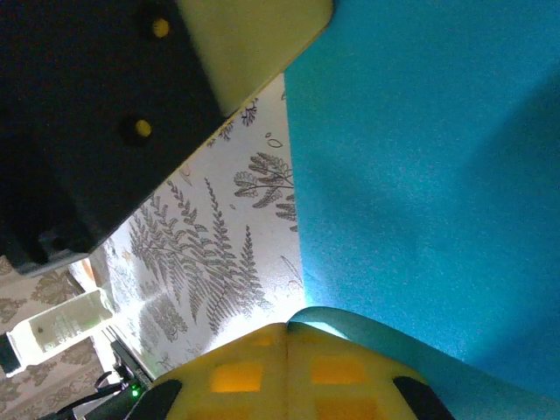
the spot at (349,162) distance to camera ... 8.9 centimetres
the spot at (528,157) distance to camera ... 6.1 centimetres
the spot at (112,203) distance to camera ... 6.1 centimetres
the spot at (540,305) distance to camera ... 6.9 centimetres
